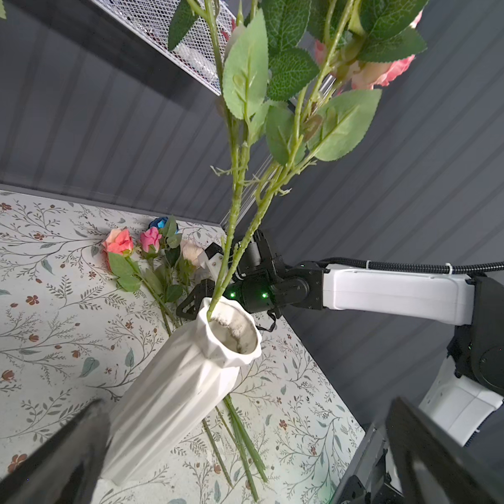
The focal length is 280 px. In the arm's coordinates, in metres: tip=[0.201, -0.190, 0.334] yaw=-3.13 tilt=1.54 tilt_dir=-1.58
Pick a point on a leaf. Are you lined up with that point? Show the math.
Leaf: at (350, 109)
Going straight down, the gripper lands: below the picture
Gap right in the picture: about 0.012 m
Gap up in the picture: about 0.148 m
Picture right, in the arm's axes = (cos(yaw), sin(yaw)) = (cos(-3.13), sin(-3.13)) = (-1.000, -0.012)
Picture up, in the arm's axes = (-sin(yaw), cos(yaw)) = (0.012, -1.000)
Move = gap right * picture right + gap up * picture up = 0.012 * (-1.000, -0.012) + 0.148 * (0.012, -1.000) = (-0.010, -0.148) m
Target = tip + move = (0.201, -0.190) + (-0.010, -0.148) = (0.191, -0.338) m
Length of the move = sqrt((-0.010)^2 + (-0.148)^2) = 0.148 m
Lined up (within 0.02 m)? 0.148 >= 0.02, so no
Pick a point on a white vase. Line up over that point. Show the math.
White vase: at (187, 379)
Going straight down, the gripper lands: below the picture
Gap right in the picture: about 0.030 m
Gap up in the picture: about 0.114 m
Picture right, in the arm's axes = (cos(yaw), sin(yaw)) = (cos(-3.13), sin(-3.13)) = (-1.000, -0.012)
Picture up, in the arm's axes = (-sin(yaw), cos(yaw)) = (0.012, -1.000)
Move = gap right * picture right + gap up * picture up = 0.030 * (-1.000, -0.012) + 0.114 * (0.012, -1.000) = (-0.029, -0.114) m
Target = tip + move = (0.201, -0.190) + (-0.029, -0.114) = (0.172, -0.304) m
Length of the move = sqrt((-0.029)^2 + (-0.114)^2) = 0.118 m
Lined up to begin with (within 0.02 m)? 0.118 >= 0.02, so no
